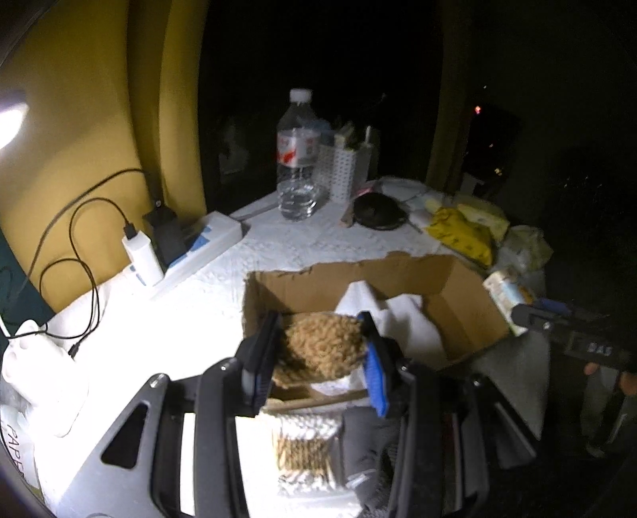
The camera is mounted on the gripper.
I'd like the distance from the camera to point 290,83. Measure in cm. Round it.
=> 42
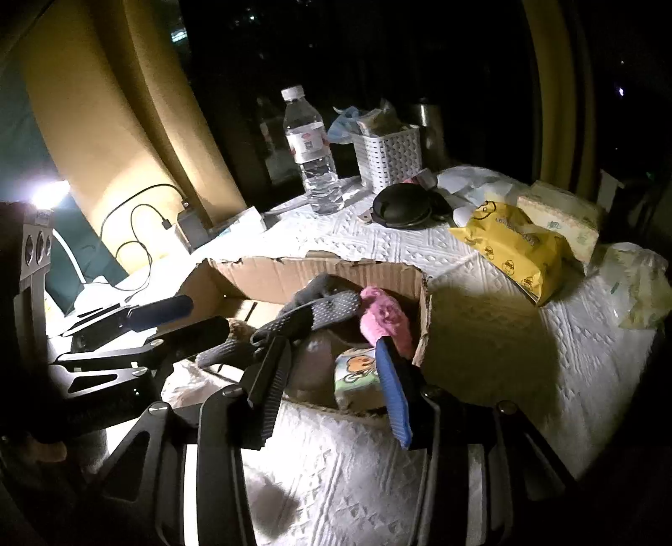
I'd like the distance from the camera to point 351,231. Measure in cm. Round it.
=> 39
